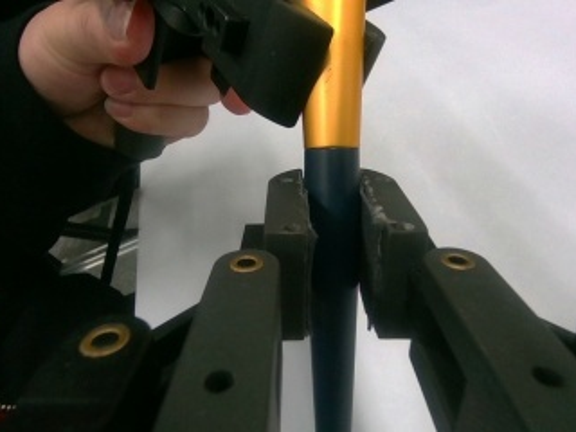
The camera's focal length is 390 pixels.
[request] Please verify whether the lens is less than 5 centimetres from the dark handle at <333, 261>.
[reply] no
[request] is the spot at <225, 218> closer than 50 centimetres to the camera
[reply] yes
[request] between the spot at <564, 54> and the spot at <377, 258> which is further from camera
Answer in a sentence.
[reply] The spot at <564, 54> is deeper.
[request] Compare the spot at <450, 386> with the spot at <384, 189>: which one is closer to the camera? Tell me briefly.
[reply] The spot at <450, 386>.
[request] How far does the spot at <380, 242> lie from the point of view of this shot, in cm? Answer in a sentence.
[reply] I'd estimate 7.9 centimetres.
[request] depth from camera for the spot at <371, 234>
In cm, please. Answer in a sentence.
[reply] I'd say 8.4 centimetres.
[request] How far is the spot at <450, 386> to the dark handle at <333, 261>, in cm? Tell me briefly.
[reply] Best guess: 3.9 centimetres.
